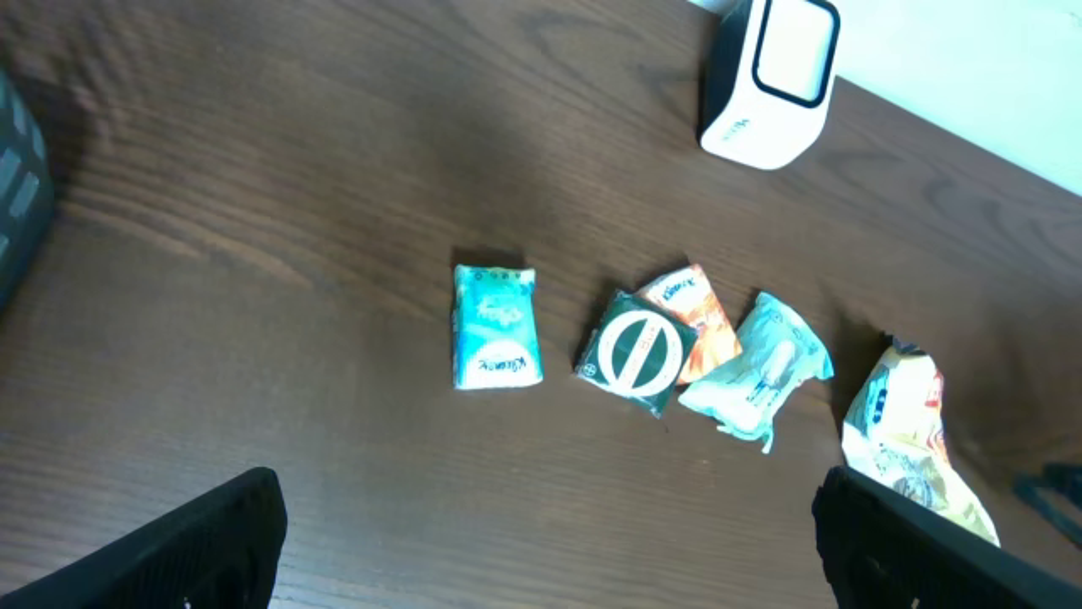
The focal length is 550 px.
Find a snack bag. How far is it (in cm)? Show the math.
Pixel: (682, 293)
Edges: (670, 274), (711, 369)
Size in the image = √((711 − 670)² + (369 − 274)²) = 103 px
True size ≈ 7.2 cm
Distance from the camera = focal length × true size ÷ size in the image = 550 × 7.2 ÷ 103 = 38.4 cm
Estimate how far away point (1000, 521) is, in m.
0.492
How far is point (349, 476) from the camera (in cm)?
31.7
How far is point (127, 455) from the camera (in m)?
0.282
